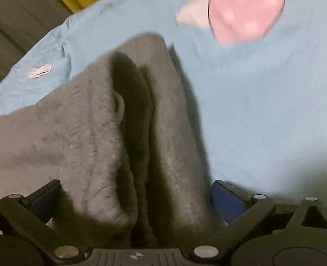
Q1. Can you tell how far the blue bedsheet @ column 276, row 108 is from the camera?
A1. Looks like 6.5 inches.

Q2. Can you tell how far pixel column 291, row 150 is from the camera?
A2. Looks like 5.7 inches.

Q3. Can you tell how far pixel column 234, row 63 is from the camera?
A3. Looks like 8.1 inches.

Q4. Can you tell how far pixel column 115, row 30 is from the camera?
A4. Looks like 14.4 inches.

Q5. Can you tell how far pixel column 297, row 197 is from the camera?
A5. Looks like 5.0 inches.

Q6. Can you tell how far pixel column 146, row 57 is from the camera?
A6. Looks like 7.3 inches.

